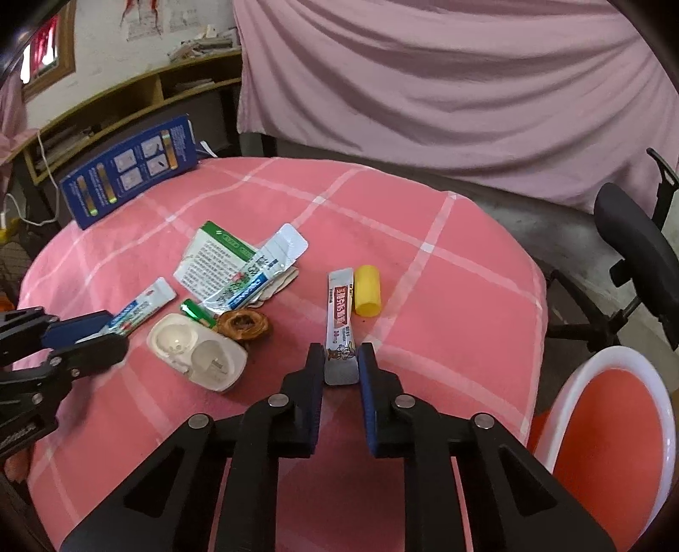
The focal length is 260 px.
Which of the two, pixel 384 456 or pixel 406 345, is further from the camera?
pixel 406 345

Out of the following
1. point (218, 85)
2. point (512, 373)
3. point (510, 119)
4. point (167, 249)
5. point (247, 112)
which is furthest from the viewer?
point (247, 112)

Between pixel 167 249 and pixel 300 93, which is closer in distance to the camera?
pixel 167 249

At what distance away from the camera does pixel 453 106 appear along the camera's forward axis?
0.65 metres

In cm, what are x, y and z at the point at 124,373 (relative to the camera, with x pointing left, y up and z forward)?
(11.6, -4.9, 10.0)

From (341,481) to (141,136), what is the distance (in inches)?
14.59

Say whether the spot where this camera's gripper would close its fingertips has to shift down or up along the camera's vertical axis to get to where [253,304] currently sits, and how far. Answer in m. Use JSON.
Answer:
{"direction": "up", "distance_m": 0.024}

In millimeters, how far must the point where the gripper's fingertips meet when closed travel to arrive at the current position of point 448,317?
68

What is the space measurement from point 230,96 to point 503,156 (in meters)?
1.34

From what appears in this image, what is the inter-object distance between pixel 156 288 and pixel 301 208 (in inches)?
5.37

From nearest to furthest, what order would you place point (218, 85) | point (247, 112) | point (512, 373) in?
point (512, 373)
point (218, 85)
point (247, 112)

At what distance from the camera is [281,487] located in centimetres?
8.0

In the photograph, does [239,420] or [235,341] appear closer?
[239,420]

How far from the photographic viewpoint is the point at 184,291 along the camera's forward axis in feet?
0.49

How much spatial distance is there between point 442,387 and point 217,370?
10.5cm

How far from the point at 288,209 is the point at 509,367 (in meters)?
0.20

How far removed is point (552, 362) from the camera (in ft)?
1.98

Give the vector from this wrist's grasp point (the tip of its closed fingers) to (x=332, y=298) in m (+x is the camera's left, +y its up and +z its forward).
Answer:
(0.003, 0.028, 0.019)

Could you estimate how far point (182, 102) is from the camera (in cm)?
67.6

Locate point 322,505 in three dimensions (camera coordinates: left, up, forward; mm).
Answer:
(6, -87, 75)

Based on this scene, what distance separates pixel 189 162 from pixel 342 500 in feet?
1.23

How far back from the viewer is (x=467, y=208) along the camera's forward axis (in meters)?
0.23

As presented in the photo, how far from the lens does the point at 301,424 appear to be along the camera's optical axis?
0.230ft

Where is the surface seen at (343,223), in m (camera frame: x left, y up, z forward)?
(-0.006, 0.049, 0.207)

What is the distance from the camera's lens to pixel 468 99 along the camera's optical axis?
0.61 meters

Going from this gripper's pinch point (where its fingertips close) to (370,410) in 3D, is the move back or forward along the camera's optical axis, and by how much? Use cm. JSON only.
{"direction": "back", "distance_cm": 5.1}

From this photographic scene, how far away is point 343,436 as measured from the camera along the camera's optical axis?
0.10 metres
